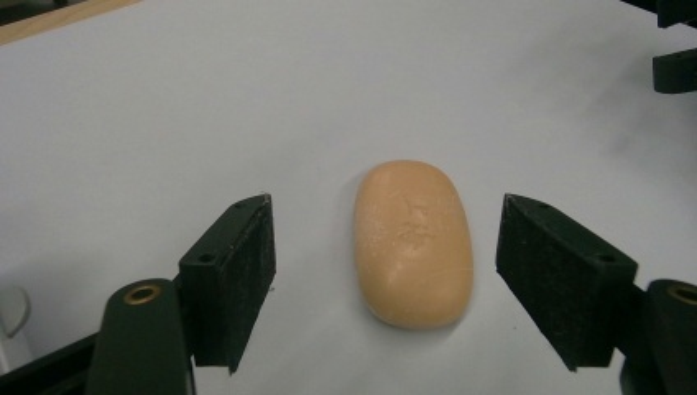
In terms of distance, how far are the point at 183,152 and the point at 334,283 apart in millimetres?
129

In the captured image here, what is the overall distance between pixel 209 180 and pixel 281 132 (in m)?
0.056

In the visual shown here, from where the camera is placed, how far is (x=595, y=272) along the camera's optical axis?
0.212 ft

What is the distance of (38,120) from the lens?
23.4cm

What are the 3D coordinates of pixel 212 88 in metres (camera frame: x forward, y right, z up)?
(0.259, -0.099, 0.080)

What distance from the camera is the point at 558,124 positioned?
0.817 ft

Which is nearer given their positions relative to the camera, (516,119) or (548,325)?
(548,325)

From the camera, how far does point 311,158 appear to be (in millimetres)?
224

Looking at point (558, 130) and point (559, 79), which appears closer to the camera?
point (558, 130)

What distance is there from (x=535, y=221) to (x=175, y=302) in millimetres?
77

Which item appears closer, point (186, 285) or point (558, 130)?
point (186, 285)

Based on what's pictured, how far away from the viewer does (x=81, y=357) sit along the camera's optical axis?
6.0 cm

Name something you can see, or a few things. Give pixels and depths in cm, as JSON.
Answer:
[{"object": "oval peach-coloured soap bar", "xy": [415, 241], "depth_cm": 16.5}]

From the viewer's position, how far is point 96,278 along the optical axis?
176mm

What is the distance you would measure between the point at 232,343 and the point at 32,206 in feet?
0.660

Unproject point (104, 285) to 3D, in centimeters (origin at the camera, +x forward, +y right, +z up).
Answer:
(17.4, -12.0, -4.3)

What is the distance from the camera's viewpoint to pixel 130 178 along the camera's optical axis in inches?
8.30

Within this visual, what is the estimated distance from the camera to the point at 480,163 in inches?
8.89
